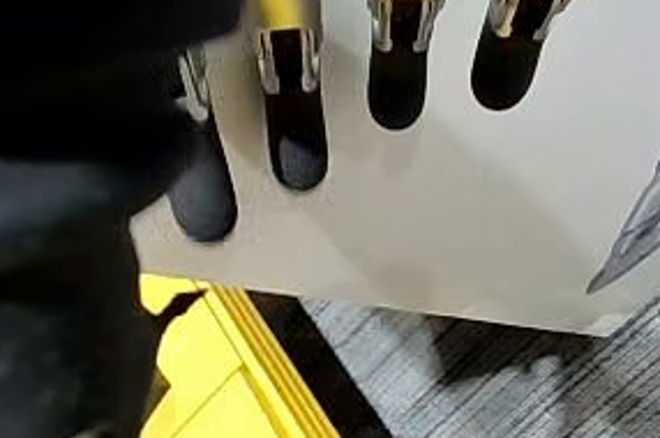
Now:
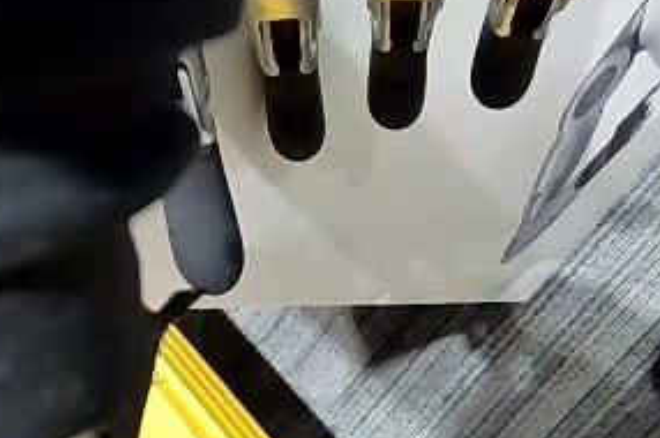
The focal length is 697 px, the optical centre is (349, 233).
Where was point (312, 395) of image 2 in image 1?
[382, 403]
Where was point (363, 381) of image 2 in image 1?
[433, 396]
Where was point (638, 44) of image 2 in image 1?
out of view
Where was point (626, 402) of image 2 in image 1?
out of view
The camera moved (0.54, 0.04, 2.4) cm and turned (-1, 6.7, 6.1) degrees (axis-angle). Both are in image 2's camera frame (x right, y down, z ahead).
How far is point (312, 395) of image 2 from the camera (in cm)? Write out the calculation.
In image 1: (382, 403)
Lens distortion: small
Without the rotation = (382, 403) rotated by (1, -6.7, -6.1) degrees = (318, 390)
Parallax in x = 318 - 312 = 6 px, too small to triangulate
Depth ~ 66.0 cm
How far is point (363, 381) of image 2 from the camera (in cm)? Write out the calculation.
In image 1: (433, 396)
Lens distortion: small
Without the rotation = (433, 396) rotated by (1, -6.7, -6.1) degrees = (367, 376)
Parallax in y = 376 - 381 = -5 px, too small to triangulate
Depth ~ 63.7 cm
